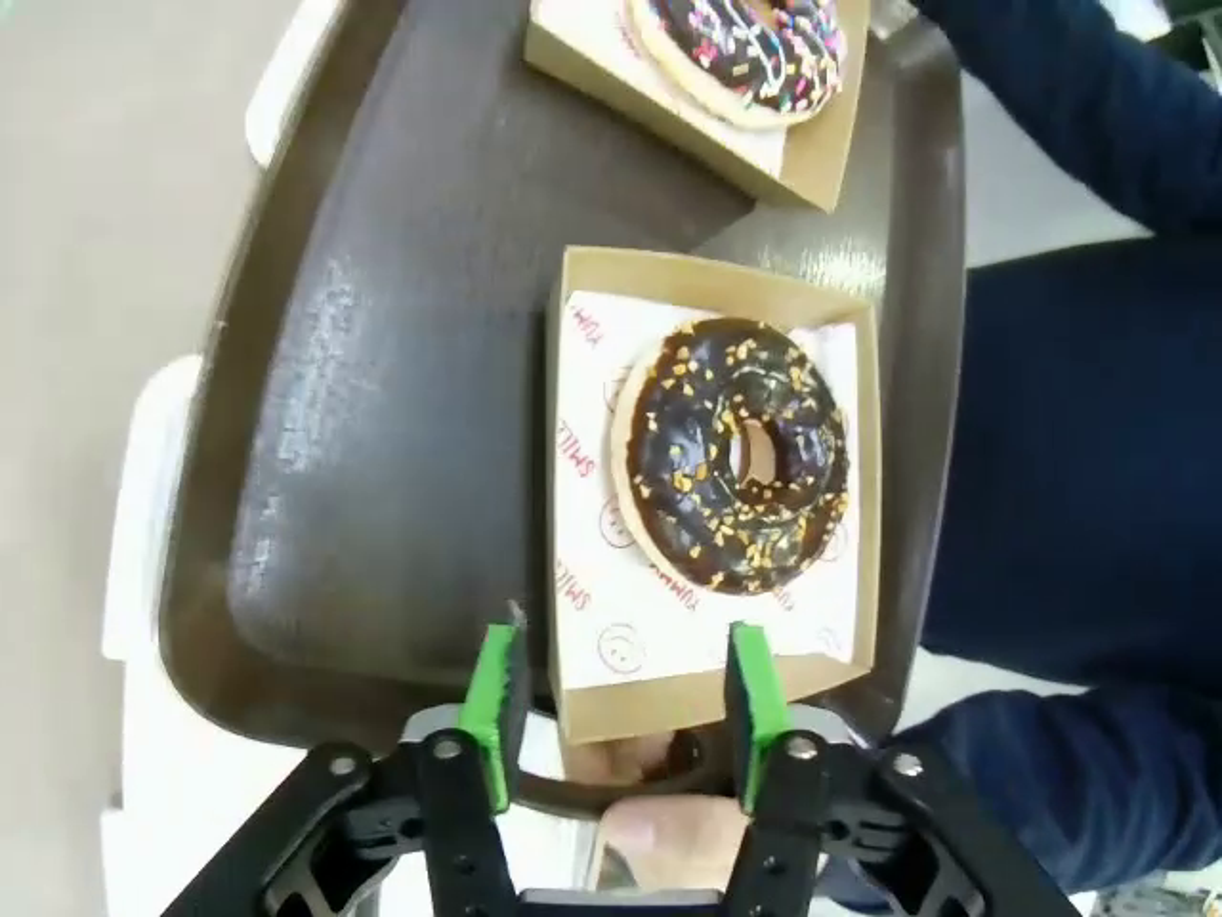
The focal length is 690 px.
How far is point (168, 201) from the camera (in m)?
0.342
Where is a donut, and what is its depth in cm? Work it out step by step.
Location: (728, 377)
Edge pixels: (730, 318), (730, 593)
Size in the image = 593 - 318 = 275 px
Actual size ≈ 9.3 cm
Depth = focal length * actual size / size in the image = 690 * 9.3 / 275 = 23.3 cm
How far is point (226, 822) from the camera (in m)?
0.343
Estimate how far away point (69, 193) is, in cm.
31.0
